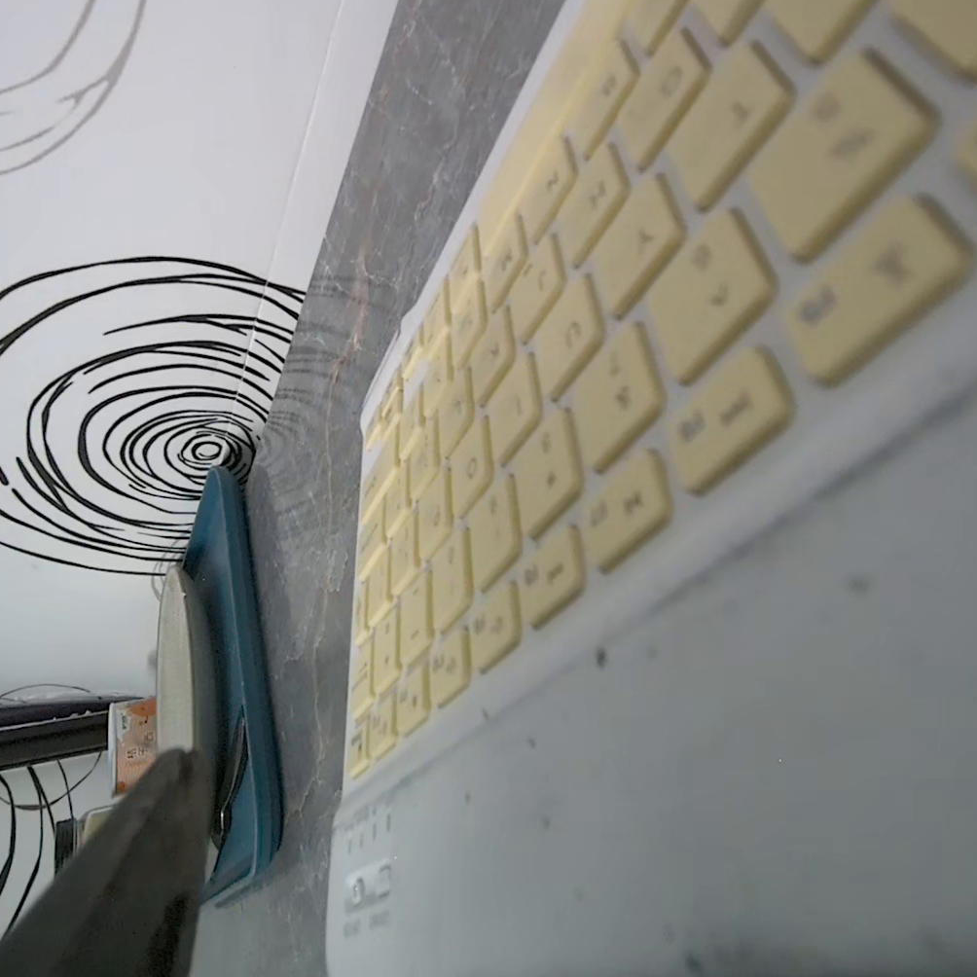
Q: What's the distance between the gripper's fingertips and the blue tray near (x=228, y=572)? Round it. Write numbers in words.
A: thirty-four centimetres
